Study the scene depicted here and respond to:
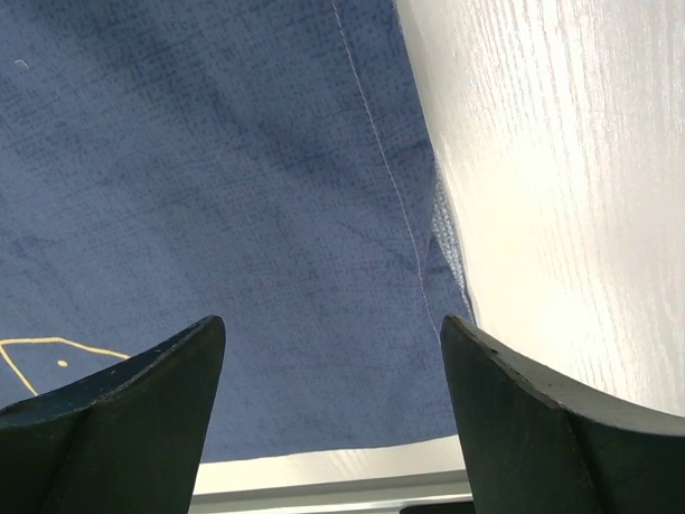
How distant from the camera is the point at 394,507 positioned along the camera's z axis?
355 millimetres

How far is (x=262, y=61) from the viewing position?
0.588 feet

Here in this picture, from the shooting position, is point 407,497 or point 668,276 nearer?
point 668,276

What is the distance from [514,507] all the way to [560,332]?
0.168 m

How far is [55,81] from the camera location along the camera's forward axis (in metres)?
0.196

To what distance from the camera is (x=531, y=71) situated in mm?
169

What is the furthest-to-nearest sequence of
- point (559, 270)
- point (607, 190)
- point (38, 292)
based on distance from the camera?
point (38, 292) > point (559, 270) > point (607, 190)

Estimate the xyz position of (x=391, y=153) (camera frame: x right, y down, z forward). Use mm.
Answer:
(21, -45, 193)

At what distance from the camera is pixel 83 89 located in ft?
0.642

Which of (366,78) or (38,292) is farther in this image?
(38,292)

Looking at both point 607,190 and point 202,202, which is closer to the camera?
point 607,190

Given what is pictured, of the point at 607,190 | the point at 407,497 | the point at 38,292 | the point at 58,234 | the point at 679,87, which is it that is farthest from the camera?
the point at 407,497

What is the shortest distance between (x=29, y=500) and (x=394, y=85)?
170mm

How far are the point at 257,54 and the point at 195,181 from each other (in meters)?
0.069

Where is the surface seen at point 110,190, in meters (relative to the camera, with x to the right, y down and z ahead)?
(-0.119, -0.034, 0.223)

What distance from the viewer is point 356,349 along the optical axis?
257 millimetres

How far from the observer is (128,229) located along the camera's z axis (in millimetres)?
235

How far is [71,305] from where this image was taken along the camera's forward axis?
272mm

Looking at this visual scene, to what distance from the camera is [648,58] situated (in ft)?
0.530

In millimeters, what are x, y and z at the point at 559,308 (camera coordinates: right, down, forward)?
(113, 27, 226)

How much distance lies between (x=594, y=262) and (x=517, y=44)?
0.109 meters

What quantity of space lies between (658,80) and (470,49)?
2.82 inches

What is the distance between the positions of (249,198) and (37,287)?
160mm
